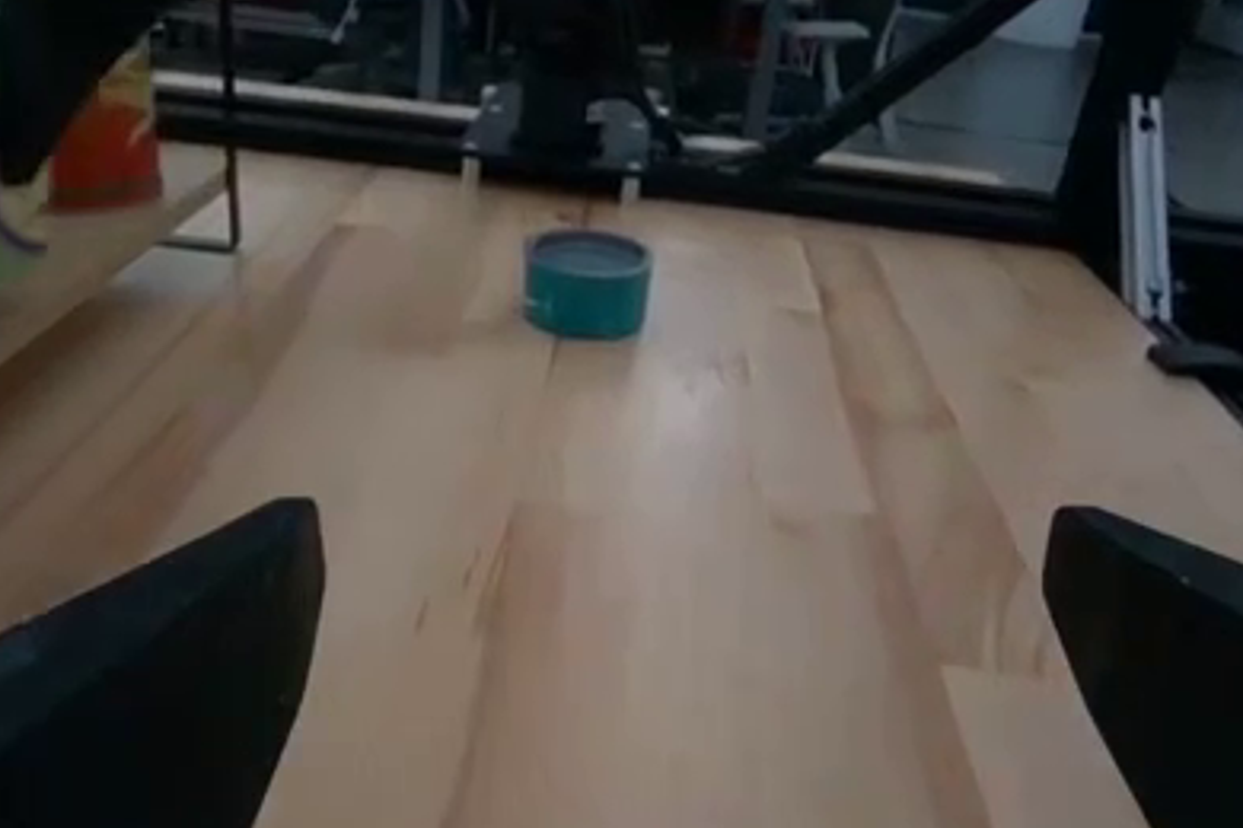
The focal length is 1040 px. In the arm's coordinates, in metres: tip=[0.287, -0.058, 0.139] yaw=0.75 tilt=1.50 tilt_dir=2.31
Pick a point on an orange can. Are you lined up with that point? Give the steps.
Orange can: pixel (109, 164)
Spot straight below the gripper: below the image
Offset right in the image ≈ -0.222 m
Offset up in the image ≈ 0.353 m
Image right, in the arm's axes = (cos(yaw), sin(yaw)) = (cos(0.75), sin(0.75)) = (0.732, 0.682)
Image up, in the arm's axes = (-sin(yaw), cos(yaw)) = (-0.682, 0.732)
Move = offset right × image right + offset up × image up = -0.222 × (0.732, 0.682) + 0.353 × (-0.682, 0.732) = (-0.403, 0.107) m
New position = tip + move = (0.287, -0.058) + (-0.403, 0.107) = (-0.116, 0.049) m
Distance to move = √((-0.403)² + 0.107²) = 0.417 m
Lined up (within 0.02 m)? 0.417 ≥ 0.02, so no
